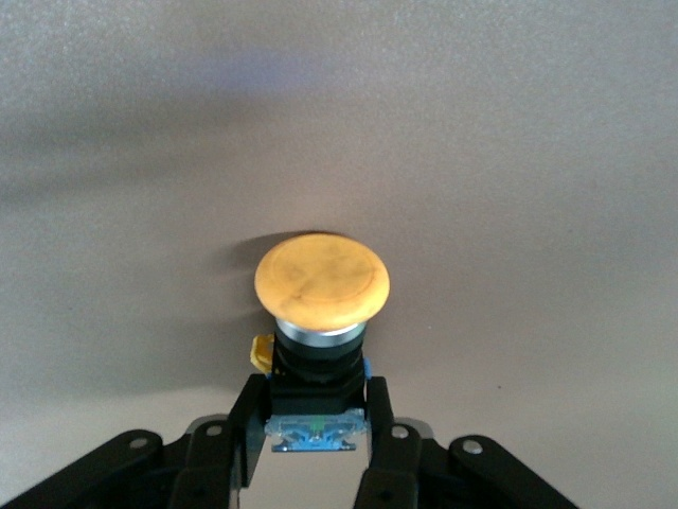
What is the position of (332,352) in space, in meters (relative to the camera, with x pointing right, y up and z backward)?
(-0.003, -0.028, -0.122)

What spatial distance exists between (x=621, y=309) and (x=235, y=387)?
0.538ft

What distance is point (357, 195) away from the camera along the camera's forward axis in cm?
12.7

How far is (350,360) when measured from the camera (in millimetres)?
130

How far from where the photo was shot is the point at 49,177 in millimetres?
113

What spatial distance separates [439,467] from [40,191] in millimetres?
134

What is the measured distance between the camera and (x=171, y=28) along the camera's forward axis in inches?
3.79

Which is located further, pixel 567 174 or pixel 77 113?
pixel 567 174

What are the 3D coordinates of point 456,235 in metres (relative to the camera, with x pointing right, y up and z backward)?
(0.039, 0.008, -0.140)

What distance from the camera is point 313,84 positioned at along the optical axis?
0.351ft

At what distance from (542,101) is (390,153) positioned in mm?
46

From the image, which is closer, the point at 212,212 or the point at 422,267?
the point at 212,212

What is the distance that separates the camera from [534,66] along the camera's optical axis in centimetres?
11.1

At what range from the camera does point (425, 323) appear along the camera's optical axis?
162 mm

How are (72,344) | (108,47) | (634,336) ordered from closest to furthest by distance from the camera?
(108,47) → (72,344) → (634,336)

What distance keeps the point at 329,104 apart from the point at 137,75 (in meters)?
0.049

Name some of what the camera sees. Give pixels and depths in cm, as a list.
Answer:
- button (320, 284): 11.5 cm

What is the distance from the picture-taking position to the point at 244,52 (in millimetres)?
101
